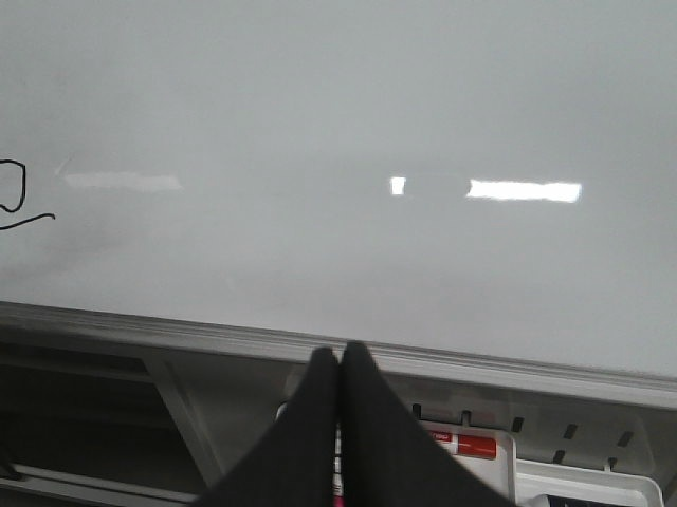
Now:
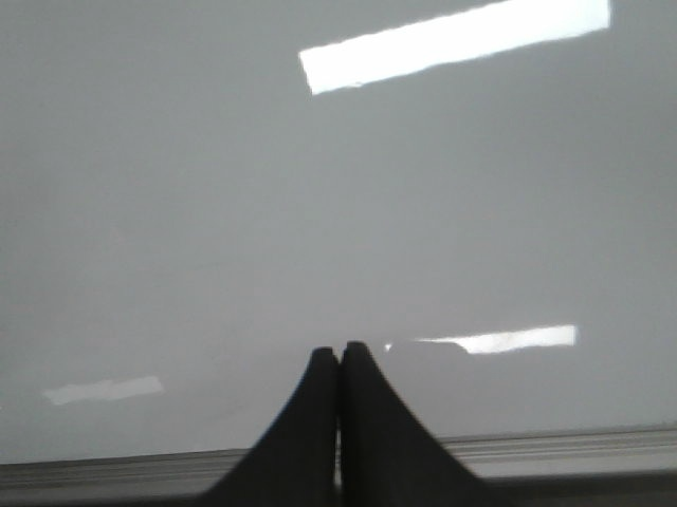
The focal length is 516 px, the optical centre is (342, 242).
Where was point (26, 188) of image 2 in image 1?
[112, 102]
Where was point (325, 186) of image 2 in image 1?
[367, 148]
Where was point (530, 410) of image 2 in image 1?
[492, 342]
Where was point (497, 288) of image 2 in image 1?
[489, 254]
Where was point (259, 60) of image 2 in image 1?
[324, 18]
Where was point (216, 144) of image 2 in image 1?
[278, 93]
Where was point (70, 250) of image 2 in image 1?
[152, 164]
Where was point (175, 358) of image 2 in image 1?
[236, 263]
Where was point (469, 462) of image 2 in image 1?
[442, 369]
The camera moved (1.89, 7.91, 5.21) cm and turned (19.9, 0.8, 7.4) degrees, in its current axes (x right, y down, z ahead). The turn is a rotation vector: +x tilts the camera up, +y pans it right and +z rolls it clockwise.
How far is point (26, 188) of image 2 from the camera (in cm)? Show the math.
In image 1: (112, 102)
Lens distortion: small
With the camera's turn undone = (112, 102) rotated by (-19.9, -0.8, -7.4) degrees = (104, 314)
Disparity in y = 314 - 188 = 126 px
Pixels from centre = 314 - 242 = 72 px
Depth = (focal length × move down - pixels from centre × move ahead) / disparity = (516 × 7.91 - 72 × 5.21) / 126 = (4081.56 - 375.12) / 126 = 3706.44 / 126 = 29.4 cm
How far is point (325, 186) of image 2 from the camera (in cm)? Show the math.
In image 1: (367, 148)
Lens distortion: small
With the camera's turn undone = (367, 148) rotated by (-19.9, -0.8, -7.4) degrees = (359, 327)
Disparity in y = 327 - 186 = 141 px
Pixels from centre = 327 - 242 = 85 px
Depth = (focal length × move down - pixels from centre × move ahead) / disparity = (516 × 7.91 - 85 × 5.21) / 141 = (4081.56 - 442.85) / 141 = 3638.71 / 141 = 25.8 cm
